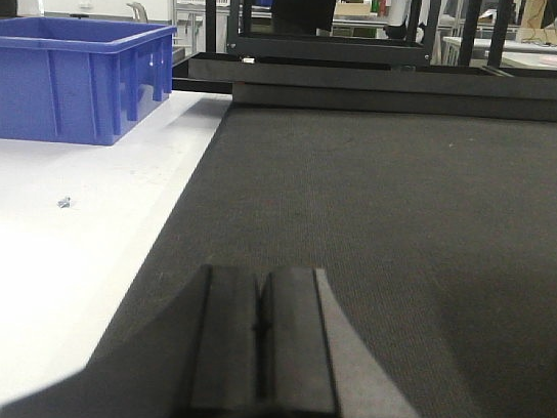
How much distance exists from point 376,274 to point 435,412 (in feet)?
0.497

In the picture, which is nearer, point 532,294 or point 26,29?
point 532,294

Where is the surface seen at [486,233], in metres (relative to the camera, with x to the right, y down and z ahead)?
(0.206, 0.024, 0.519)

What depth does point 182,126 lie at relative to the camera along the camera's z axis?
907 millimetres

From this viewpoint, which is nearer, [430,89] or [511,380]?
[511,380]

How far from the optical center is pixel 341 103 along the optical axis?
1.038 metres

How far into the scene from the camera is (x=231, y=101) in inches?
45.02

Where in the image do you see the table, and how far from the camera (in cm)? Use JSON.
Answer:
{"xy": [16, 278], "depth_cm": 41.2}

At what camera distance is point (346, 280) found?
408 mm

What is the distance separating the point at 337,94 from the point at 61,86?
0.542 meters

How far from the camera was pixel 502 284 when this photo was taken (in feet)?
1.388

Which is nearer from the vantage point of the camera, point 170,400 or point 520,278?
point 170,400

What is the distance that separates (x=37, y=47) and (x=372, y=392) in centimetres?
75.8

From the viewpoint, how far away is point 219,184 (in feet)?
2.025

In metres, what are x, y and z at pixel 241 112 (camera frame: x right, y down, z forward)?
(-0.078, -0.201, 1.040)

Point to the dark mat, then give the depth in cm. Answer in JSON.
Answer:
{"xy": [363, 237], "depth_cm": 49.3}

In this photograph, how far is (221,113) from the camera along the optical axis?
3.376 ft

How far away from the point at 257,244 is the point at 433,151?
445 millimetres

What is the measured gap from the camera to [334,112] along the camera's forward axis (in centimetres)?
109.6

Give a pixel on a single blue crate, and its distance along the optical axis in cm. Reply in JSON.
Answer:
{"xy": [47, 74], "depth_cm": 70.1}
